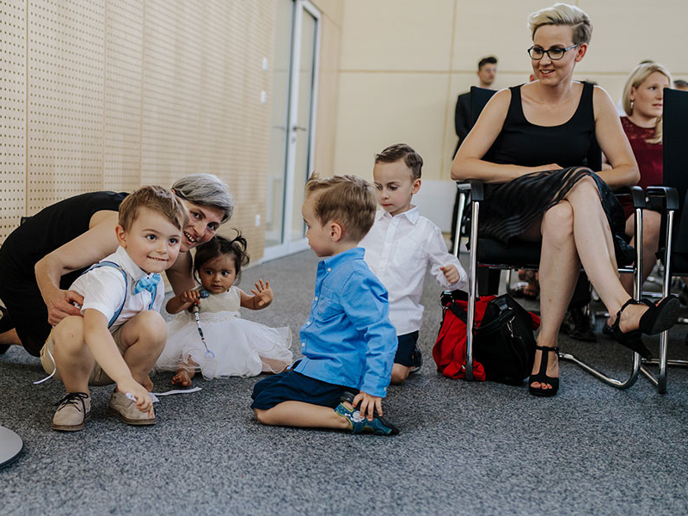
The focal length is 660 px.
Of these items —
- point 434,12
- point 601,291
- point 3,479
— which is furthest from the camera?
point 434,12

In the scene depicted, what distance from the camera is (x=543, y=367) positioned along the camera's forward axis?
2.04m

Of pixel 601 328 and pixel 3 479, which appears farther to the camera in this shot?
pixel 601 328

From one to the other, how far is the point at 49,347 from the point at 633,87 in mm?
2948

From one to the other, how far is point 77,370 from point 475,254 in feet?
3.96

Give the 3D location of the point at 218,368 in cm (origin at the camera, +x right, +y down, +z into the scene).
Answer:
(-38, 34, 202)

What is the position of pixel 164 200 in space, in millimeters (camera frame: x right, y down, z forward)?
(-417, -133, 1541)

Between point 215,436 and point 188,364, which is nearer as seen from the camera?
point 215,436

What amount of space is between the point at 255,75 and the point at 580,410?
342 centimetres

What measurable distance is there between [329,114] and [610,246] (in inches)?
191

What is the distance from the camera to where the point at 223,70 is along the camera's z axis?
4028 mm

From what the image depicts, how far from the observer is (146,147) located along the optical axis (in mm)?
3252

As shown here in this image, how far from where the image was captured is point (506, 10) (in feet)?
20.7

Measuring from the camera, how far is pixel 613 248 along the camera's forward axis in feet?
6.52

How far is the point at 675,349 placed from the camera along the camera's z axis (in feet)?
9.05

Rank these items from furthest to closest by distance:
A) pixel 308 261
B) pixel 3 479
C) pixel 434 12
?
pixel 434 12
pixel 308 261
pixel 3 479

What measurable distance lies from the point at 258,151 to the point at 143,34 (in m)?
1.67

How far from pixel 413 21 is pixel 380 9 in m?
0.35

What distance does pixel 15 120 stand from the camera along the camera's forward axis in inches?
91.0

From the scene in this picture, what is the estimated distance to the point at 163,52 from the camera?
11.0ft

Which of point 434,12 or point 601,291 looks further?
point 434,12

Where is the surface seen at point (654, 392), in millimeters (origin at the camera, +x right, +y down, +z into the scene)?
(972, 422, 2084)

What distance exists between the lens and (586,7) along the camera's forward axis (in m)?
6.09
